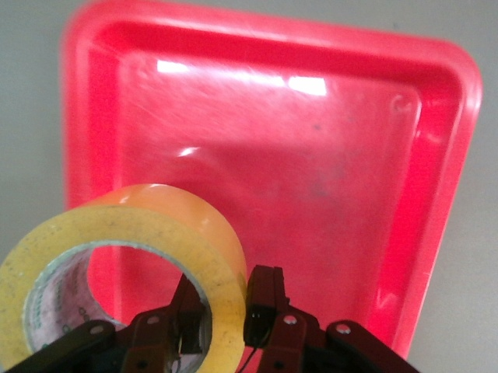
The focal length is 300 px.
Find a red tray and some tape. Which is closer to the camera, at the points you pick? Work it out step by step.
Red tray: pixel (322, 134), depth ≈ 22.3 cm
Tape: pixel (163, 221), depth ≈ 11.7 cm
Comparison: 11.7 < 22.3
Closer: tape
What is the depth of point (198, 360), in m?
0.128
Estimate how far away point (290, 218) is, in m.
0.238
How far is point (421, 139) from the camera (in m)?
0.219
